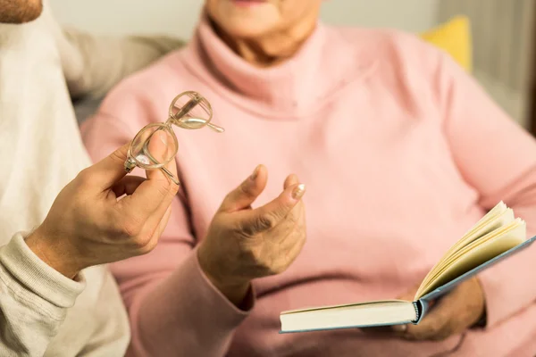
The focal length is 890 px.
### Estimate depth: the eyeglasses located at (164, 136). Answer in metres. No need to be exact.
Estimated at 0.87 metres.

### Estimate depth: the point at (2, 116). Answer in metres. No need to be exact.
Estimated at 0.99 metres.

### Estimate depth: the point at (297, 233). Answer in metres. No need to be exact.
Estimated at 1.00 metres.

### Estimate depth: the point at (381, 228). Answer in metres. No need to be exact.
Estimated at 1.17 metres.

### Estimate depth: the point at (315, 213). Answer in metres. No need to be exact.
Estimated at 1.16 metres.

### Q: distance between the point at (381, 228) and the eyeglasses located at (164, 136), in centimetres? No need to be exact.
Somewhere around 41 centimetres.

